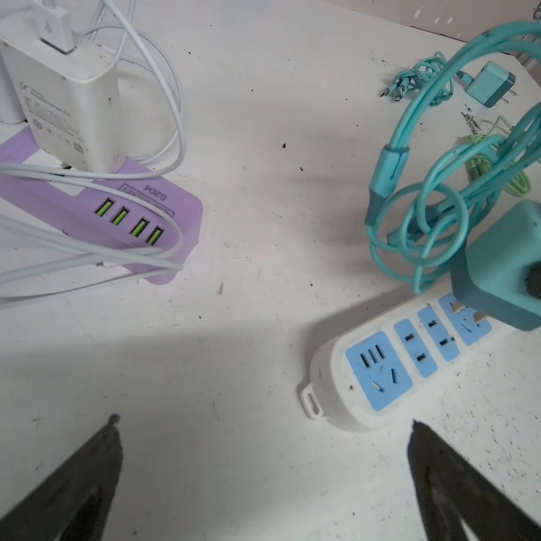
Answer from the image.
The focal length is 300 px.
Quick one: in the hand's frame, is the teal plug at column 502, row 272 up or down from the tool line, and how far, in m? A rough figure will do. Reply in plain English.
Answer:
The TCP, moving up or down in gripper coordinates to center on the teal plug at column 502, row 272, needs to go 0.03 metres up.
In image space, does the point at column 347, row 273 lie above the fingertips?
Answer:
Yes.
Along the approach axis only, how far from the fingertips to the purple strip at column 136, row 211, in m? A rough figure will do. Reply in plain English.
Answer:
In the pointing direction, the distance still to close between the jaws and the purple strip at column 136, row 211 is 0.11 metres.
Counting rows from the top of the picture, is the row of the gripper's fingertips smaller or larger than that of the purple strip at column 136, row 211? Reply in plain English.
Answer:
The row number is larger for the gripper's fingertips.
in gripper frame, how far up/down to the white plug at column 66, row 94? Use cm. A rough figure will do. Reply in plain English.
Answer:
The gripper's vertical error to the white plug at column 66, row 94, expressed in its own frame, is 9 centimetres up.
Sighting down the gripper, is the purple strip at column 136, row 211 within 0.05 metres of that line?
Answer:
No
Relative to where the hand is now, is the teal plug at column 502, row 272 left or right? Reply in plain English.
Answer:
In this image, the teal plug at column 502, row 272 sits on the gripper's right.
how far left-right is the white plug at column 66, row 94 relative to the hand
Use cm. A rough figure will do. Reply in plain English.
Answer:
Relative to the jaws, the side-to-side position of the white plug at column 66, row 94 is 9 centimetres left.
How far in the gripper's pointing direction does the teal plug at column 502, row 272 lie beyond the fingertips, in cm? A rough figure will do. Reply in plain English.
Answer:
The along-axis distance from the fingertips to the teal plug at column 502, row 272 works out to 5 centimetres.
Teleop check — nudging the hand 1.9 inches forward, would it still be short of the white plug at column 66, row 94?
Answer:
Yes
